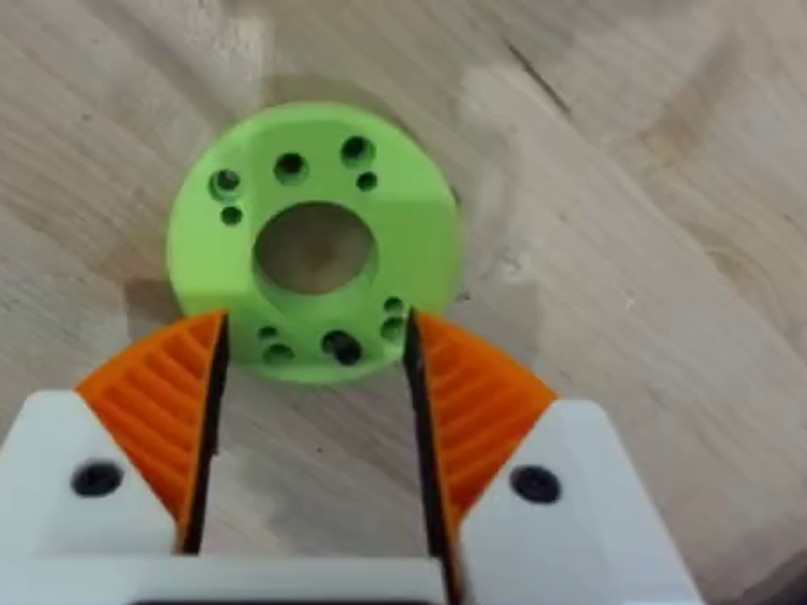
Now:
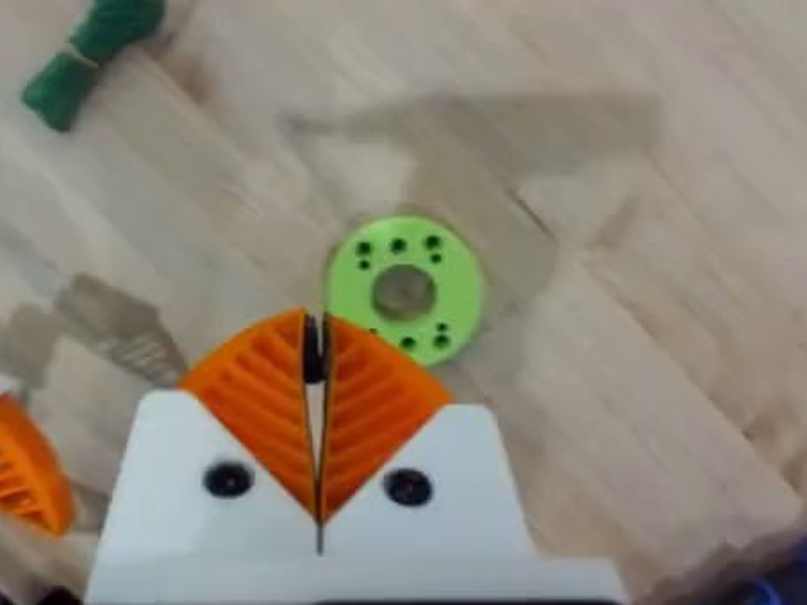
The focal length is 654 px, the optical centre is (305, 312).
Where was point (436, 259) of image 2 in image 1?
[367, 182]
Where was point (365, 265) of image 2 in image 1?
[233, 214]
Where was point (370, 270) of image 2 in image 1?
[245, 223]
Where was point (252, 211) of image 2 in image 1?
[1, 122]
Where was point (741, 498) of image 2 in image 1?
out of view
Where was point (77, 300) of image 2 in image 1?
out of view
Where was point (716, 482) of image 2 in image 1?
[803, 476]
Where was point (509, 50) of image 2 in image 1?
out of view
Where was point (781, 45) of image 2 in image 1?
out of view
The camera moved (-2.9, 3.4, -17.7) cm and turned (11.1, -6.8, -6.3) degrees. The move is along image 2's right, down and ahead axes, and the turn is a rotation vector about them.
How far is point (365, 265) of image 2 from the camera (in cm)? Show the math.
In image 1: (233, 214)
Lens distortion: small
Without the rotation = (233, 214) rotated by (-11.1, 6.8, 6.3) degrees = (315, 339)
Parallax in y = 339 − 265 = 74 px
Pixels from centre = 339 − 312 = 27 px
Depth = (focal length × move down − pixels from centre × move ahead) / parallax = (654 × 3.4 − 27 × (-17.7)) / 74 = (2223.6 − (-477.9)) / 74 = 2701.5 / 74 = 36.5 cm
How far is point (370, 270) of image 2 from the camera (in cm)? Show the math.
In image 1: (245, 223)
Lens distortion: small
Without the rotation = (245, 223) rotated by (-11.1, 6.8, 6.3) degrees = (326, 349)
Parallax in y = 349 − 270 = 79 px
Pixels from centre = 349 − 312 = 37 px
Depth = (focal length × move down − pixels from centre × move ahead) / parallax = (654 × 3.4 − 37 × (-17.7)) / 79 = (2223.6 − (-654.9)) / 79 = 2878.5 / 79 = 36.4 cm
